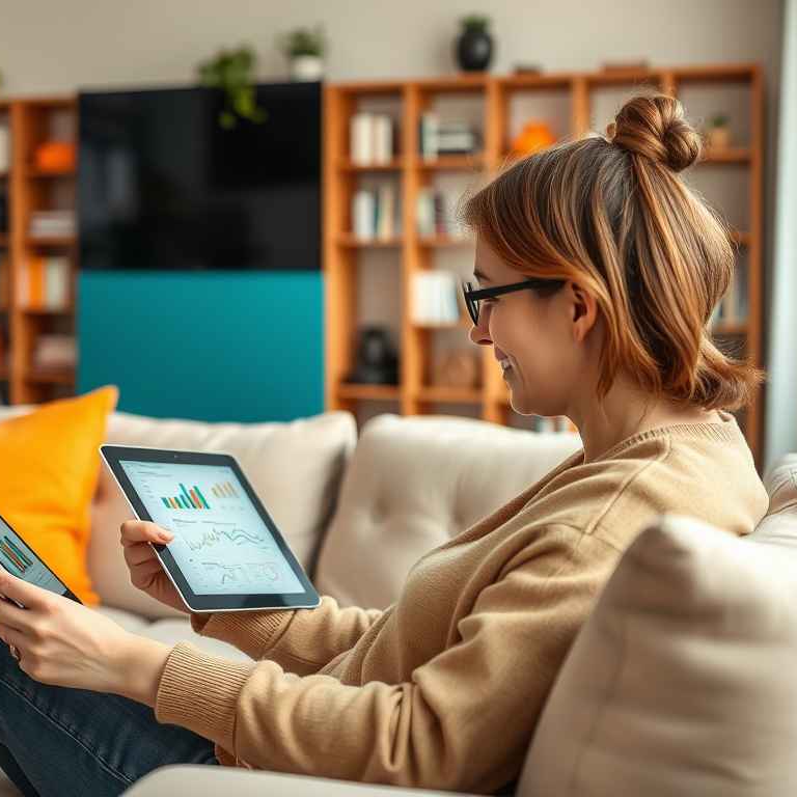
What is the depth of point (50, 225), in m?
5.348
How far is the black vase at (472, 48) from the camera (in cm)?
465.2
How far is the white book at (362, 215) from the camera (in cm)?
485.9
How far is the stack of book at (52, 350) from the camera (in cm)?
537.9
